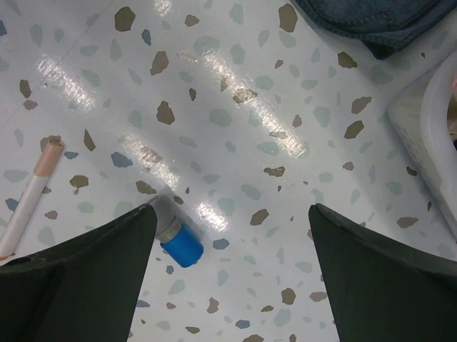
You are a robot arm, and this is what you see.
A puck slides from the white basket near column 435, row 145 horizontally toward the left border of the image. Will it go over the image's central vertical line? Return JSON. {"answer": "yes"}
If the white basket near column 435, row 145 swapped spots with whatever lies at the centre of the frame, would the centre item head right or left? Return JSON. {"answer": "right"}
